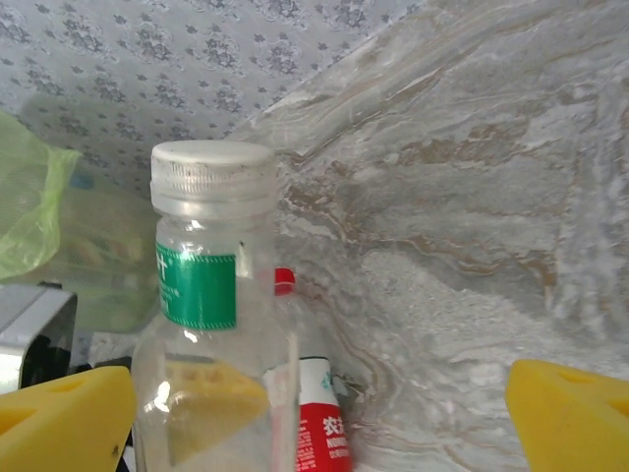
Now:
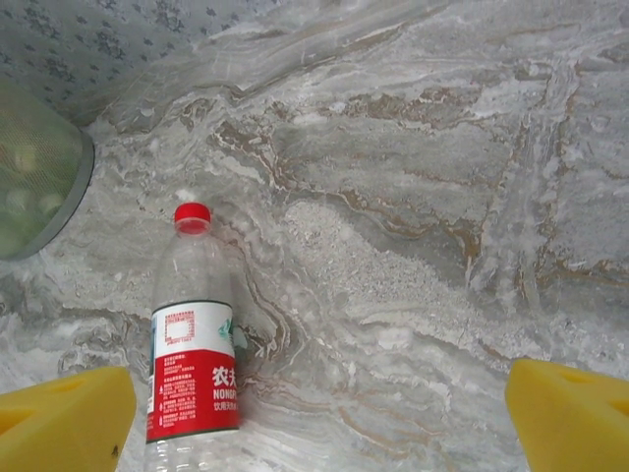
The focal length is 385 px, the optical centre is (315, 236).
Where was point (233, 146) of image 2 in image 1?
[302, 207]
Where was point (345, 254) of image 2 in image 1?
[424, 297]
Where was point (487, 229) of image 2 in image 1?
[561, 257]
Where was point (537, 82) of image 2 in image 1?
[584, 104]
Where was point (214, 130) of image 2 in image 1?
[283, 195]
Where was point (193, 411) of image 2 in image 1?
[312, 461]
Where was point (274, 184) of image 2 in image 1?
[346, 238]
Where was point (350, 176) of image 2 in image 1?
[415, 222]
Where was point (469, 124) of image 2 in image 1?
[522, 156]
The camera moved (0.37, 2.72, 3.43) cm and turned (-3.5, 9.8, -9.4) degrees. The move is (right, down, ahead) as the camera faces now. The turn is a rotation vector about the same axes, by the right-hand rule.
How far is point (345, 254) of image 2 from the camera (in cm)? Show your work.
Match in image 1: (424, 297)
Lens distortion: small
With the camera's turn undone = (424, 297) rotated by (3.5, -9.8, 9.4) degrees = (346, 283)
Shift in y = 283 − 254 = 29 px
Pixels from centre = 283 − 236 = 47 px
Depth = (focal length × move down − pixels from centre × move ahead) / shift = (385 × 2.72 − 47 × 3.43) / 29 = (1047.2 − 161.21) / 29 = 885.99 / 29 = 30.6 cm
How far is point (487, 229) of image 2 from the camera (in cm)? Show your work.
Match in image 1: (561, 257)
Lens distortion: small
With the camera's turn undone = (561, 257) rotated by (3.5, -9.8, 9.4) degrees = (472, 264)
Shift in y = 264 − 229 = 35 px
Pixels from centre = 264 − 236 = 28 px
Depth = (focal length × move down − pixels from centre × move ahead) / shift = (385 × 2.72 − 28 × 3.43) / 35 = (1047.2 − 96.04) / 35 = 951.16 / 35 = 27.2 cm
